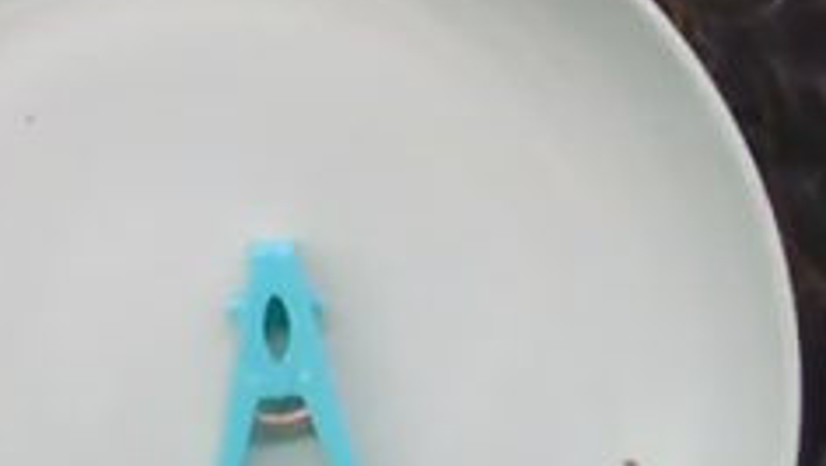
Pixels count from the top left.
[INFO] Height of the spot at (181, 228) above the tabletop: 0.000 m
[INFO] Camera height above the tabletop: 0.289 m
